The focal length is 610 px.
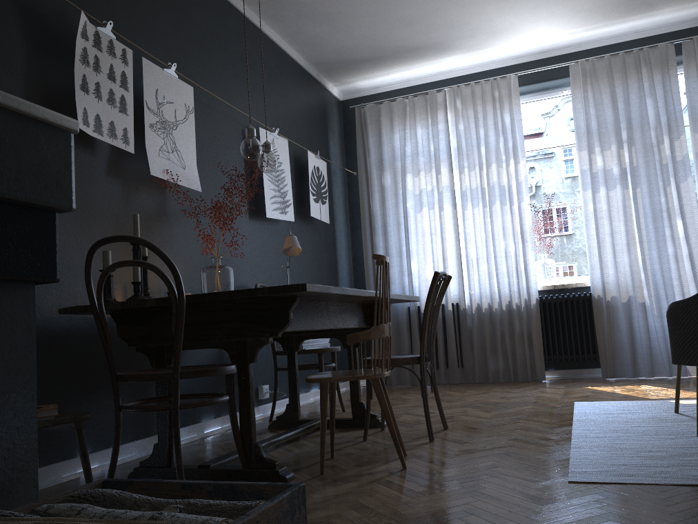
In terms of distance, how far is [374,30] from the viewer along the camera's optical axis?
16.7ft

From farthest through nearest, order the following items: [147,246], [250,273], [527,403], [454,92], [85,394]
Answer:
1. [454,92]
2. [250,273]
3. [527,403]
4. [85,394]
5. [147,246]

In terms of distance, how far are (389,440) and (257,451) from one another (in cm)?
87

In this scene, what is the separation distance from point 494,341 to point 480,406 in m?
1.61

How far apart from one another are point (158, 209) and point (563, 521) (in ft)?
8.55

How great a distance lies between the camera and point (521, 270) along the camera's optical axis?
17.9ft

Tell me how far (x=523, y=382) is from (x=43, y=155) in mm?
4928

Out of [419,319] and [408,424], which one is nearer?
[408,424]

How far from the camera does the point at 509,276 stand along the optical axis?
5.45m

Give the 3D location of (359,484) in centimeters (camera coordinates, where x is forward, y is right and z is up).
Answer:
(217, 4, -80)

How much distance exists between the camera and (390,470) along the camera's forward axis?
2362 mm

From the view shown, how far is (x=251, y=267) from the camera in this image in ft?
14.1

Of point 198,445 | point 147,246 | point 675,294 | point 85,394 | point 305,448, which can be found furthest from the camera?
point 675,294

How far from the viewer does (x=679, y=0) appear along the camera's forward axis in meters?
4.93

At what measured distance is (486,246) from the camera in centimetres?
556

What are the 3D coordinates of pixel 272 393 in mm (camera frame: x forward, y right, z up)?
(4400, -550, -951)

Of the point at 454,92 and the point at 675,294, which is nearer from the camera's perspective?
the point at 675,294

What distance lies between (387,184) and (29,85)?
12.4ft

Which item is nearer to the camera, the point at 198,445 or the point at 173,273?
the point at 173,273

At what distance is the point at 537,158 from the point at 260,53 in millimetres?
2794

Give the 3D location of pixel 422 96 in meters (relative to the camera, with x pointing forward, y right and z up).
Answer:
(5.93, 0.71, 1.60)

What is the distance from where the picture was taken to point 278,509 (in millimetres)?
825

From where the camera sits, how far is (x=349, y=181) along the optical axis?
6317 millimetres
